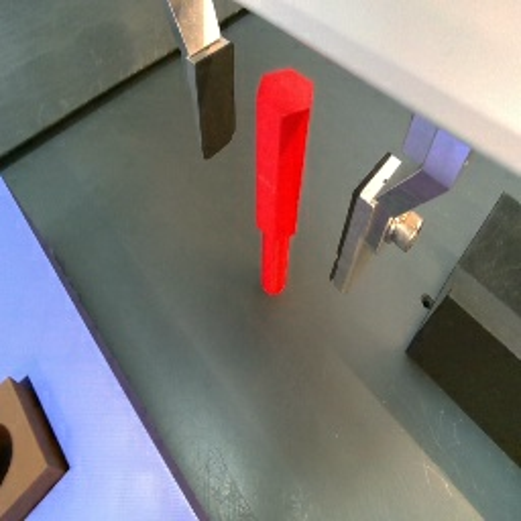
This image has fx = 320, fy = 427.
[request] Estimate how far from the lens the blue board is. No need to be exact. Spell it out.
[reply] one hundred three millimetres
